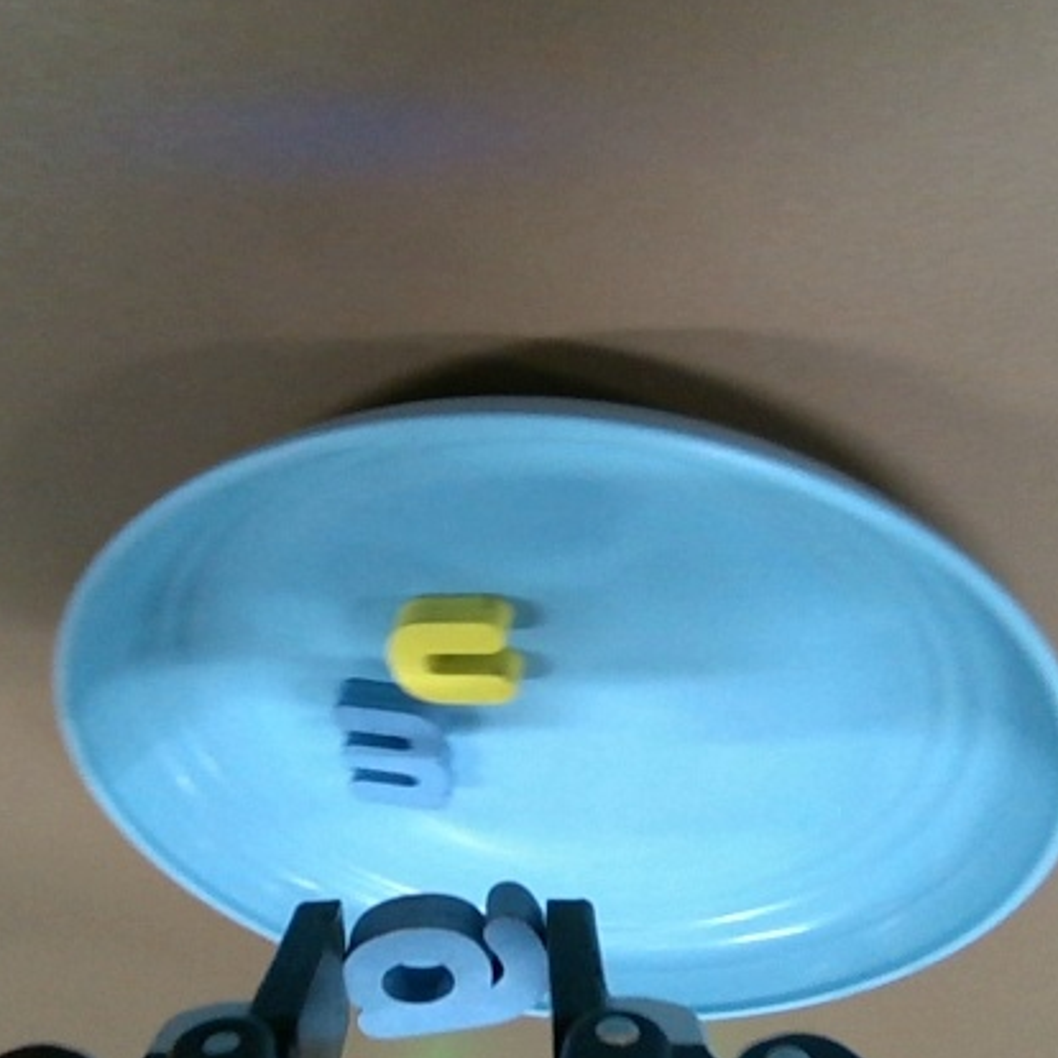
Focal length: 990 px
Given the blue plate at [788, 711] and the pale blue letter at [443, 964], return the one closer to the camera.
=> The pale blue letter, I think.
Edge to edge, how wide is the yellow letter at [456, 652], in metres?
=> Somewhere near 0.025 m.
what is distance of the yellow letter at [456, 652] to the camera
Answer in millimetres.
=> Maybe 191 mm.
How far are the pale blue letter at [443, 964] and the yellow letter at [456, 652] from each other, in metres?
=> Roughly 0.060 m.
